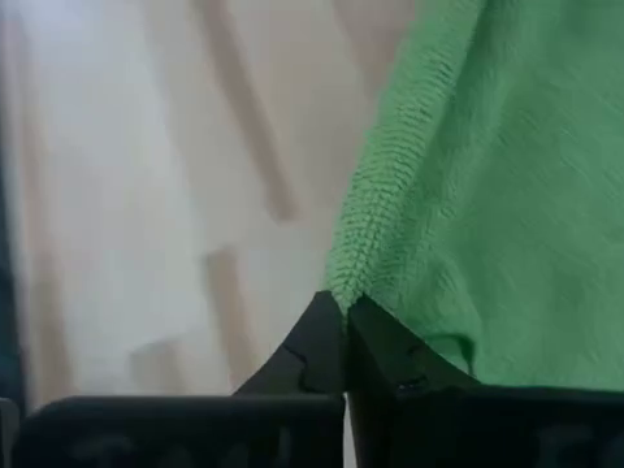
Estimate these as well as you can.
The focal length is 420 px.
- camera to the point at x=241, y=191 distance pls
Use mm.
- Approx. 171 mm.
- is the point at x=81, y=64 nearer to camera compared to the point at x=242, y=115
True or false?
- False.
- Length of the straight line joining the point at x=242, y=115 and the point at x=365, y=424, in mm?
- Approx. 139 mm.
- What is the distance between the point at x=241, y=191 and the point at x=126, y=259, measured point to point, in mm?
- Approx. 60 mm.
- Please tell me the depth of the point at x=126, y=259 as seen from the camera. Use mm.
- Approx. 181 mm.
